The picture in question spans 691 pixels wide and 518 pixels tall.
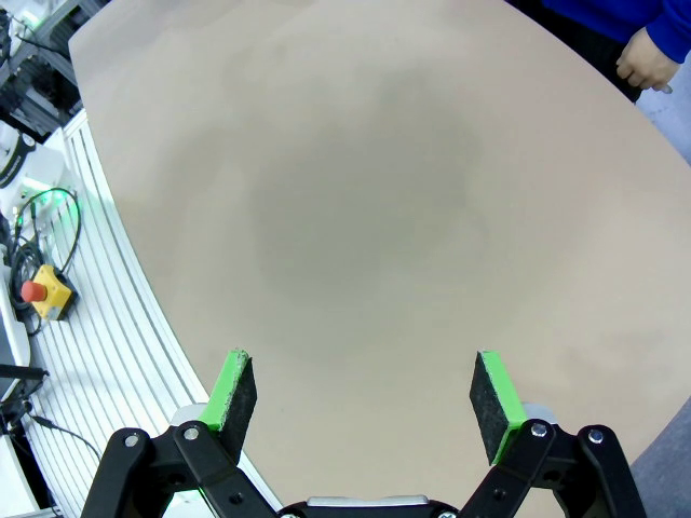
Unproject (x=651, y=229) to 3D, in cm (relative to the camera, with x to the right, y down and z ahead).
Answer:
(33.0, -4.1, 32.7)

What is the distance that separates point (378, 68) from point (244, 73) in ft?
0.59

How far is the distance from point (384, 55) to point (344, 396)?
1.302 feet

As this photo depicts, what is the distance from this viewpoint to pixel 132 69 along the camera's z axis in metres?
0.53

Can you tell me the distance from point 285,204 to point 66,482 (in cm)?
69.3

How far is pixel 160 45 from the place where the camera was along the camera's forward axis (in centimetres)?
53.3

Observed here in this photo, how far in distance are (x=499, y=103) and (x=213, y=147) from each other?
1.131ft

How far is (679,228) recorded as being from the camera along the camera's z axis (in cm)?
31.9

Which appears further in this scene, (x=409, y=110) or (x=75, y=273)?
(x=75, y=273)

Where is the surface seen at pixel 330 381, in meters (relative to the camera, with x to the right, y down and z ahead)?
(-0.013, 0.108, 0.359)

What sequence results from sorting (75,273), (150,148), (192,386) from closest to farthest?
1. (150,148)
2. (192,386)
3. (75,273)

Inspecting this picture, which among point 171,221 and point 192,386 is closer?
point 171,221

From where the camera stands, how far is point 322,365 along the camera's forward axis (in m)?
0.36

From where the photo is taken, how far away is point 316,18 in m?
0.48

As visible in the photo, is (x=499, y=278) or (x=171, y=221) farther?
(x=171, y=221)

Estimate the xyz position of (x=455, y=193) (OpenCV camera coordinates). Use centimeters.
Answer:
(11.1, -7.4, 37.9)

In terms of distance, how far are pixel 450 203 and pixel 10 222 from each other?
962 millimetres

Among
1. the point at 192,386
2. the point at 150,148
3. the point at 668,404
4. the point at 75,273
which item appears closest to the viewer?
the point at 668,404

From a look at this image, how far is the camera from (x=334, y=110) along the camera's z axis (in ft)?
1.41

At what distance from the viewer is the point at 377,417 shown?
343mm

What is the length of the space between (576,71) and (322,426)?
504 mm

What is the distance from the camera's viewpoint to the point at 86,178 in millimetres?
690

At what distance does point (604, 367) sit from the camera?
0.31 metres
